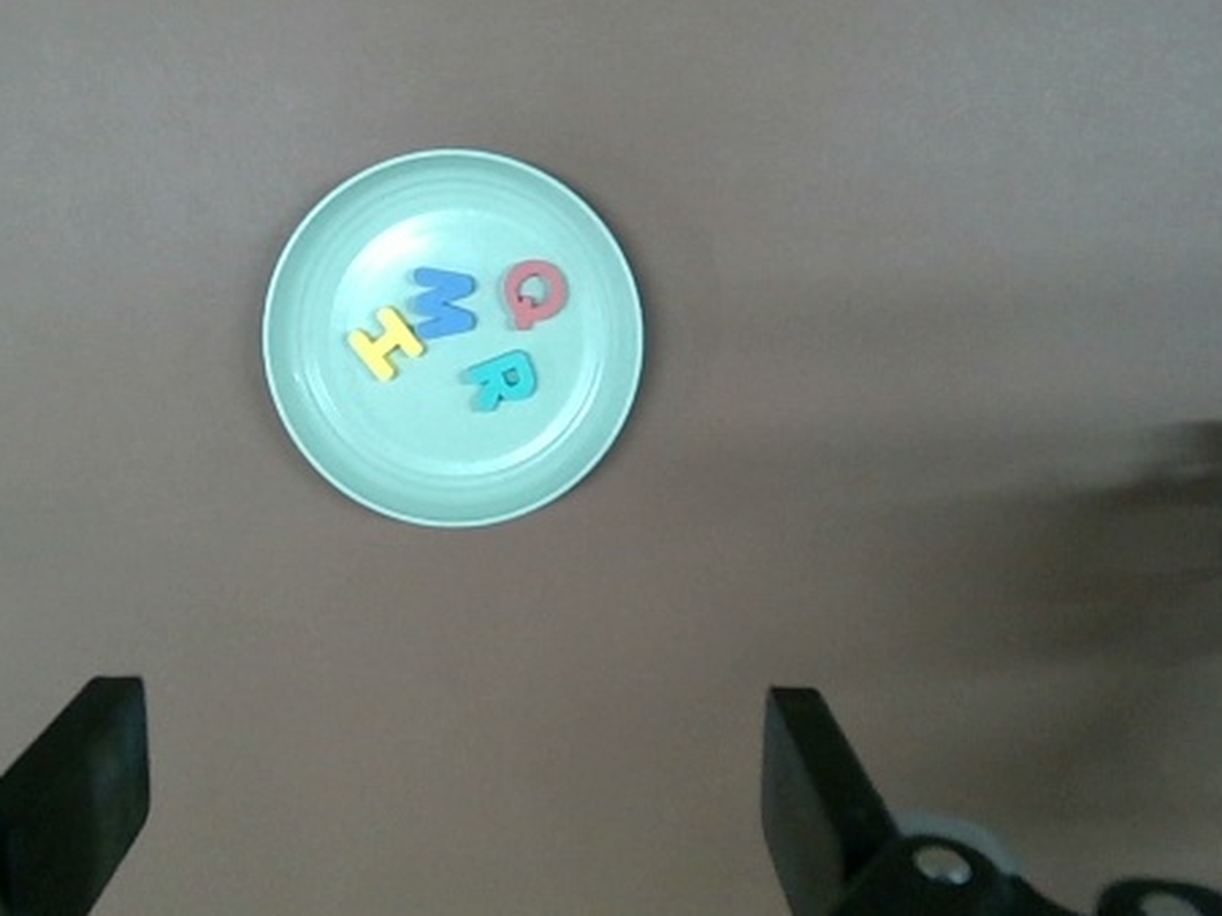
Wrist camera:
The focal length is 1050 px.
The estimated depth of the mint green plate at (489,424) from the camera is 57.5 centimeters.
The width of the mint green plate at (489,424) is 19.9 centimeters.
